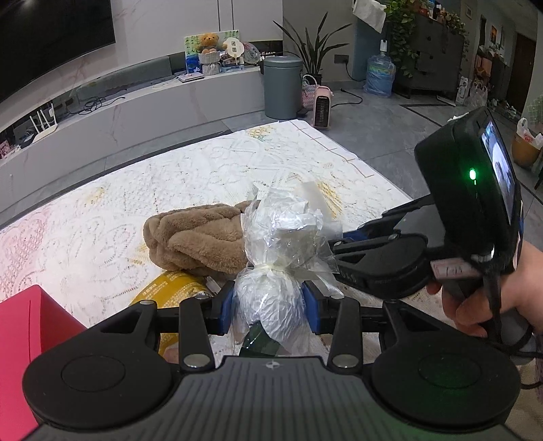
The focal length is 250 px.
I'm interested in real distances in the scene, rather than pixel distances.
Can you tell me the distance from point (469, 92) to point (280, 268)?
3.693 m

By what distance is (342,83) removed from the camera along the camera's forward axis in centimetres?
196.4

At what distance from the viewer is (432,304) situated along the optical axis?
0.670 feet

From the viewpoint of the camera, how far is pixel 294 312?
4.63 inches

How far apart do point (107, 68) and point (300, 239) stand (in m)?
1.721

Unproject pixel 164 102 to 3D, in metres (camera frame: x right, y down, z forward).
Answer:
(-0.625, -0.722, 1.258)

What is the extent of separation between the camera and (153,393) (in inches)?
1.80

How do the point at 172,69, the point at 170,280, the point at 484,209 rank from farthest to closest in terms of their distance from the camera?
1. the point at 172,69
2. the point at 170,280
3. the point at 484,209

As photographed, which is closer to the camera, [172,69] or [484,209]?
[484,209]

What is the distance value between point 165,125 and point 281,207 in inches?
58.76

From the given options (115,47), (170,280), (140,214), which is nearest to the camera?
(170,280)

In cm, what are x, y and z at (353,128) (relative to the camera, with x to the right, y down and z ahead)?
(47.7, -58.1, 137.1)

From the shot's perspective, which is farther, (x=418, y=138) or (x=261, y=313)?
(x=418, y=138)

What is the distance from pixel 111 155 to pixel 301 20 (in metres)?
1.641

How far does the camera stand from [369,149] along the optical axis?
1.193 meters

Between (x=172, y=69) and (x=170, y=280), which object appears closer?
(x=170, y=280)

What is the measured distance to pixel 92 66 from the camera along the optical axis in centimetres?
102.4

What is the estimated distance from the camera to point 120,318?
0.072m

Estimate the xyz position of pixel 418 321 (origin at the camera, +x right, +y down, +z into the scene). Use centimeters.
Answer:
(5.1, 3.3, 7.4)

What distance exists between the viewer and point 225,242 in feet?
0.575

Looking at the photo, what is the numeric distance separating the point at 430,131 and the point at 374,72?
827 millimetres

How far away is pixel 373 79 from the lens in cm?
187.8

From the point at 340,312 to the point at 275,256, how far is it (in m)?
0.055
